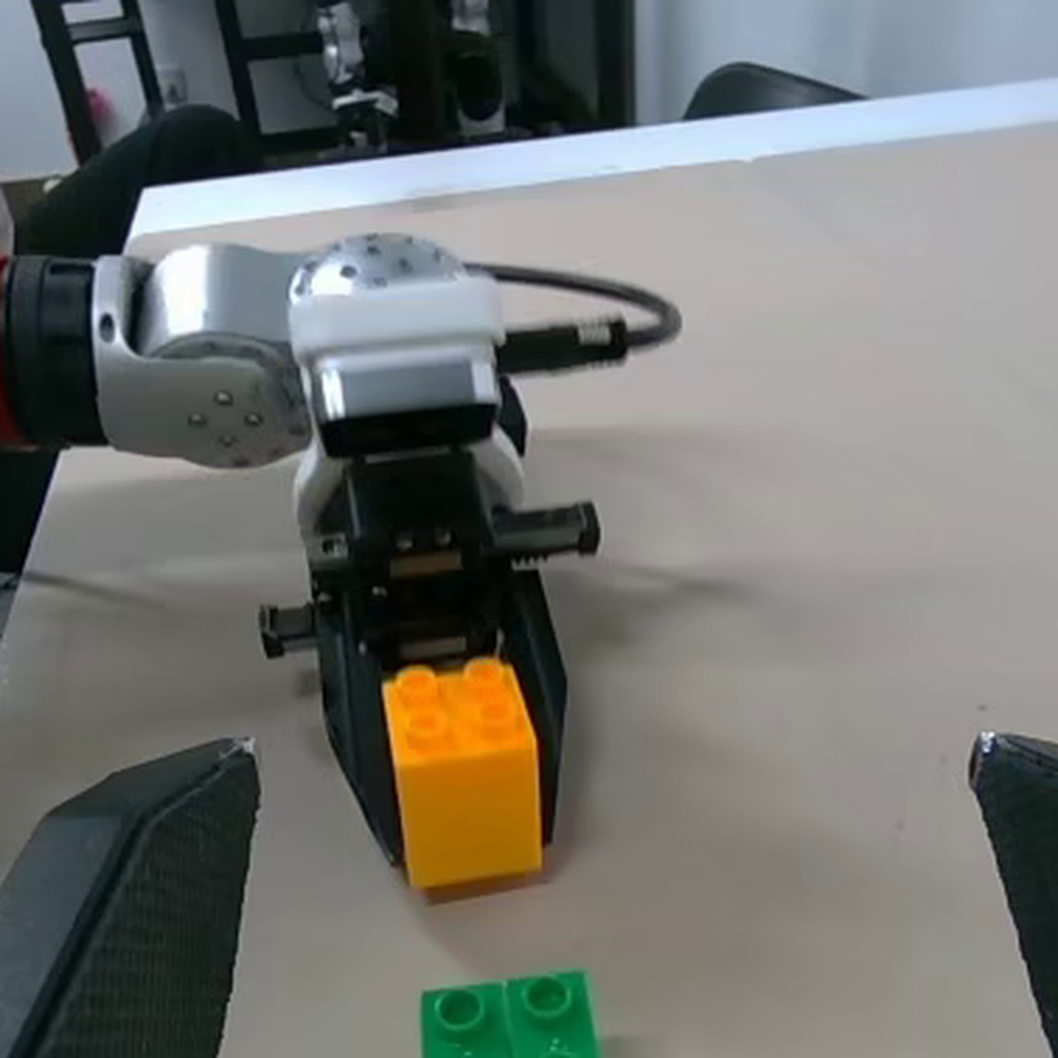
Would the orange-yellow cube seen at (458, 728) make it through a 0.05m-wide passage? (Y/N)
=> Y
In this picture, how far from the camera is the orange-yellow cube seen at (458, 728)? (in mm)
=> about 265mm
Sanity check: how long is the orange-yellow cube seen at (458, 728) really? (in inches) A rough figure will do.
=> about 2in
